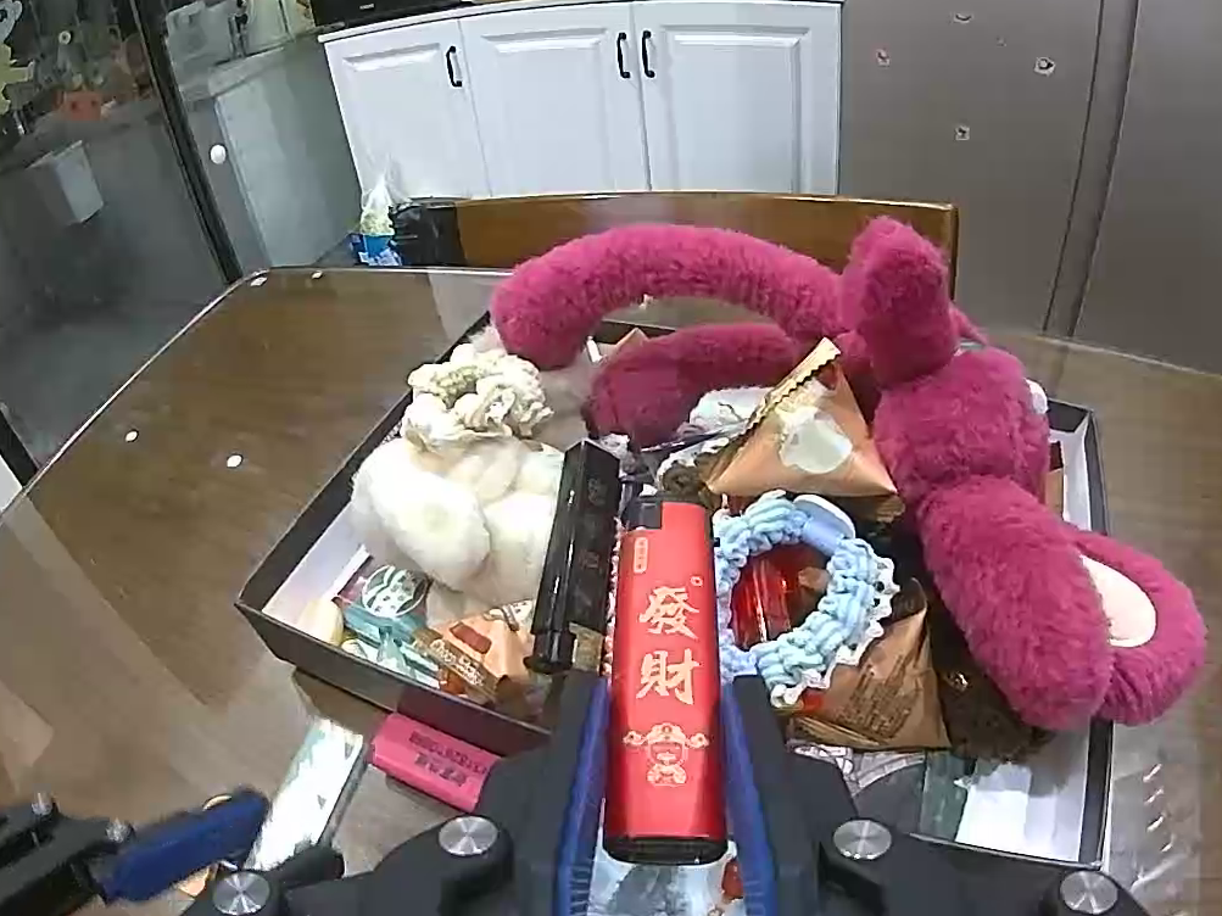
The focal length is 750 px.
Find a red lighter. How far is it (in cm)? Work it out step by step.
Position in the image: (664, 760)
Edge pixels: (612, 680), (719, 680)
Span in pixels = 719 − 612 = 107 px
True span ≈ 1.8 cm
Distance = focal length × true span ÷ span in pixels = 750 × 1.8 ÷ 107 = 12.6 cm
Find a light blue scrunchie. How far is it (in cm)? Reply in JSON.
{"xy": [793, 662], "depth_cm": 19.8}
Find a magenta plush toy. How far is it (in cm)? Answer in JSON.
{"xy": [1071, 618], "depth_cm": 17.0}
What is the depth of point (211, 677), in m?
0.283
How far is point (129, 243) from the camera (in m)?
1.392
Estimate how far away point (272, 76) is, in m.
1.669
